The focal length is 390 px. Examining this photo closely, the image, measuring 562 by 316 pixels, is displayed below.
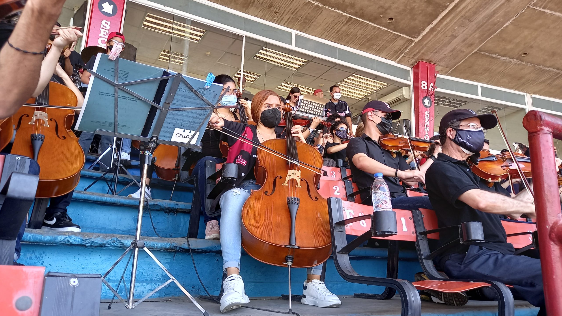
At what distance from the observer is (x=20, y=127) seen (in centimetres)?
217

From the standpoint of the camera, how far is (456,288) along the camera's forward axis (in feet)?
5.08

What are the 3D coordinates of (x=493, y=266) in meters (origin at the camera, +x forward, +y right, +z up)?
(1.85, 1.01, -0.52)

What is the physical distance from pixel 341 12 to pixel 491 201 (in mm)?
5869

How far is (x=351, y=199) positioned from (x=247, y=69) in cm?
522

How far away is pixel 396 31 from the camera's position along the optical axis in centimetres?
761

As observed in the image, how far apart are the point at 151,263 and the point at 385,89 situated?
761cm

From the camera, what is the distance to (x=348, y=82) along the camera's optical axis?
28.3 ft

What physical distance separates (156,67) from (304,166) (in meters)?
1.04

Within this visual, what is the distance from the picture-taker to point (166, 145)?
144 inches

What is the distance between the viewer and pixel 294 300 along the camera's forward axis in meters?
2.20

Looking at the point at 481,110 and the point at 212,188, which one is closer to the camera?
the point at 212,188

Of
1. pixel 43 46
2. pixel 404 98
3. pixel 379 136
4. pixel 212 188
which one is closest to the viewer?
pixel 43 46

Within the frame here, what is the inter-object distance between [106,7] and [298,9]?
3151 millimetres

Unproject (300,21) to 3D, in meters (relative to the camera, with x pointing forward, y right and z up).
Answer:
(7.27, 0.36, 2.54)

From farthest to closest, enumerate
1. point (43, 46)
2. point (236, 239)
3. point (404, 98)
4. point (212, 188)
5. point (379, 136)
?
point (404, 98) → point (379, 136) → point (212, 188) → point (236, 239) → point (43, 46)

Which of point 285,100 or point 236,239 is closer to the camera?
point 236,239

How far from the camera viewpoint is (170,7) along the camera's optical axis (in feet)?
21.0

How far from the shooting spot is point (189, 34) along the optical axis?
6.76 meters

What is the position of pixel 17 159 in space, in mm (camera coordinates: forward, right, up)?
(1089, -736, -4)

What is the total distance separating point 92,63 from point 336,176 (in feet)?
7.29

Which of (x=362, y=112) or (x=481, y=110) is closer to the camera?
(x=362, y=112)

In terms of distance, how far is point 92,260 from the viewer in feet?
6.32
